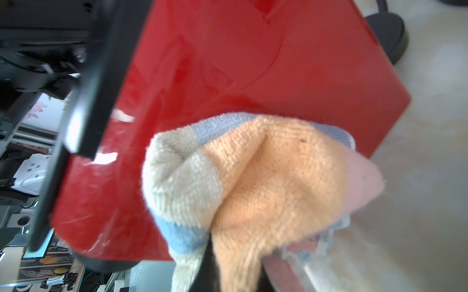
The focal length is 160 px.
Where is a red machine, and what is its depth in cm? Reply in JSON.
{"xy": [273, 57], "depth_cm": 8.0}
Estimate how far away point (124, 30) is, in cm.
6.7
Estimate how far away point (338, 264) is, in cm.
13.9
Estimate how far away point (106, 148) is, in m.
0.081
